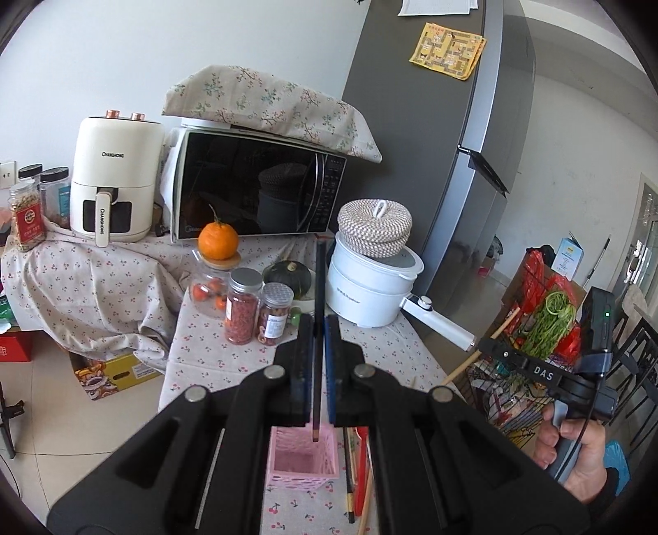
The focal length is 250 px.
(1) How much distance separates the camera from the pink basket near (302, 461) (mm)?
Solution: approx. 279 mm
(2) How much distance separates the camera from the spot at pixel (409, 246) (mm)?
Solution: approx. 761 mm
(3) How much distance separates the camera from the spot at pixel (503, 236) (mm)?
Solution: approx. 2265 mm
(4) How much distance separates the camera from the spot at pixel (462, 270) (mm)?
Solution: approx. 954 mm
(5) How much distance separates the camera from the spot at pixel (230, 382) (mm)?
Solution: approx. 378 mm
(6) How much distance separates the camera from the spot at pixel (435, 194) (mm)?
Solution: approx. 673 mm
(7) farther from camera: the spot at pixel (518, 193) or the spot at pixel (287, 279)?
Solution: the spot at pixel (518, 193)
